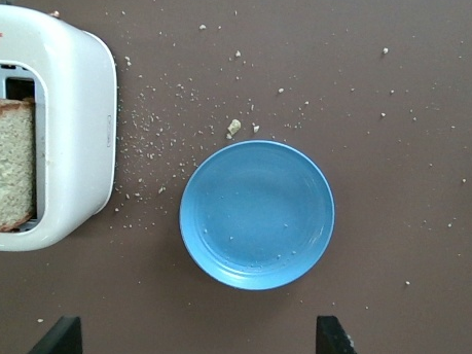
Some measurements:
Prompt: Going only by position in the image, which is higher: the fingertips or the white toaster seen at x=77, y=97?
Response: the white toaster seen at x=77, y=97

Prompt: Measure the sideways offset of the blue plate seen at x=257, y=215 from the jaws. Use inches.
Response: right 2.0 inches

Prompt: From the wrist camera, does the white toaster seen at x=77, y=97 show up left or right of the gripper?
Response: left

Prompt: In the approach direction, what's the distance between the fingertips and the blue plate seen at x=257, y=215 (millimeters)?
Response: 361 millimeters

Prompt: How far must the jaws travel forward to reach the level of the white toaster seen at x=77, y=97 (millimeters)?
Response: 210 millimeters

